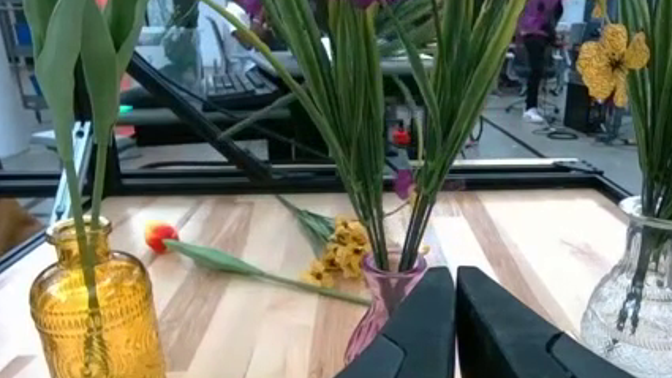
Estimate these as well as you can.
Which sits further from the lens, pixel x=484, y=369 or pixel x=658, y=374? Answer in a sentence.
Checking pixel x=658, y=374 against pixel x=484, y=369, the farther from the camera turns out to be pixel x=658, y=374.

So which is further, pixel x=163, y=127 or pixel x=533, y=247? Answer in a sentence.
Of pixel x=163, y=127 and pixel x=533, y=247, the more remote from the camera is pixel x=163, y=127.

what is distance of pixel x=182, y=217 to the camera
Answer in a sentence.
Measured from the camera, pixel x=182, y=217 is 70cm away.

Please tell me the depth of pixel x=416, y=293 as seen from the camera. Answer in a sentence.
The z-distance from the camera to pixel x=416, y=293 is 9cm.

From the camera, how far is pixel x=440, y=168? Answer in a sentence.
The distance from the camera to pixel x=440, y=168 is 27cm.

